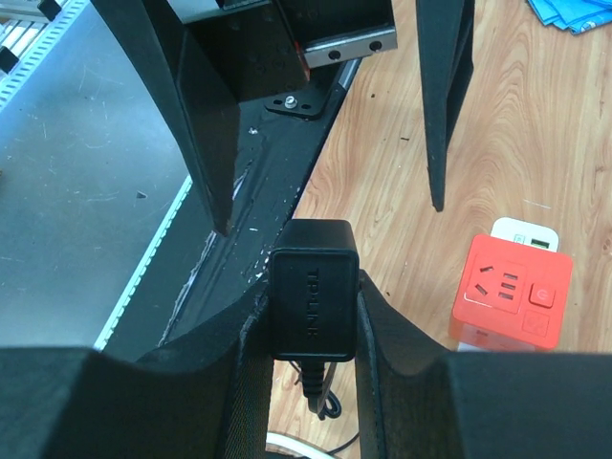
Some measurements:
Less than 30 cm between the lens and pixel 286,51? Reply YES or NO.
YES

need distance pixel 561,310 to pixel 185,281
Approx. 313 mm

